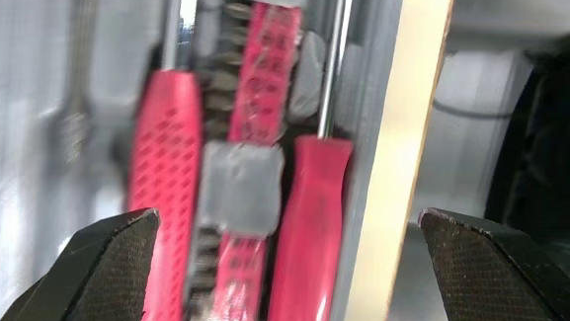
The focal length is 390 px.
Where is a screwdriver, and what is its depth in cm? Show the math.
Position in the image: (167, 144)
Endpoints: (132, 158), (199, 164)
Size in pixels = √((199 - 132)² + (164 - 158)²) = 67 px
Real size ≈ 2.2 cm
Depth = focal length · real size / size in pixels = 390 · 2.2 / 67 = 12.8 cm
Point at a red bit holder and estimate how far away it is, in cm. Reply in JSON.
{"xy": [275, 24], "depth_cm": 12.9}
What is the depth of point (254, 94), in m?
0.131
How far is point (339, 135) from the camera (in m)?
0.142
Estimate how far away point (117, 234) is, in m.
0.074
